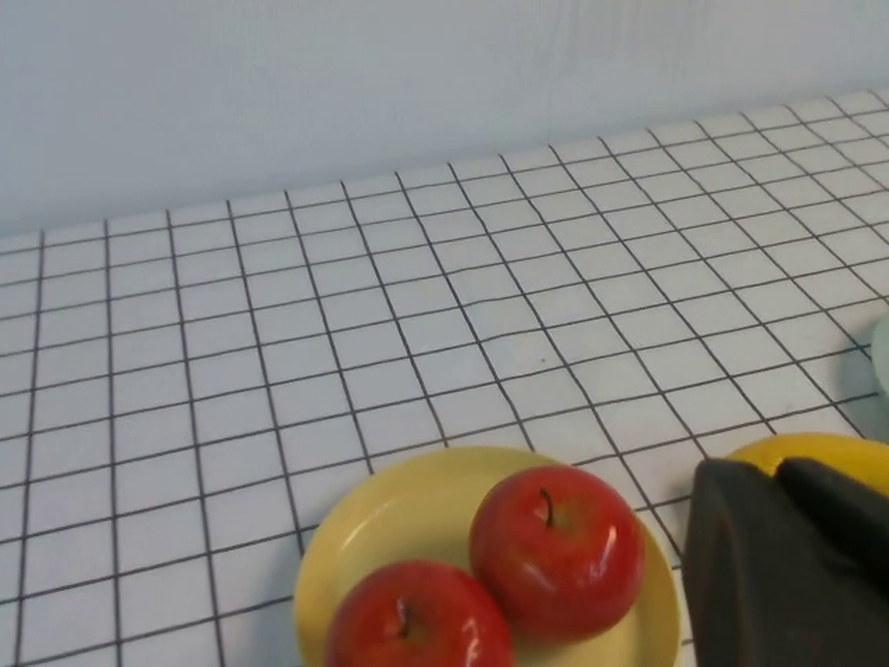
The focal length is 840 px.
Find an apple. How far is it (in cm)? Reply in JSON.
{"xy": [557, 541], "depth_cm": 36.5}
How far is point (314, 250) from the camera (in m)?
0.645
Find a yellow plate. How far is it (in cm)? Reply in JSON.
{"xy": [414, 507], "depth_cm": 46.6}
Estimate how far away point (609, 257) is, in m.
0.615
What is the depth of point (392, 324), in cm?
58.2
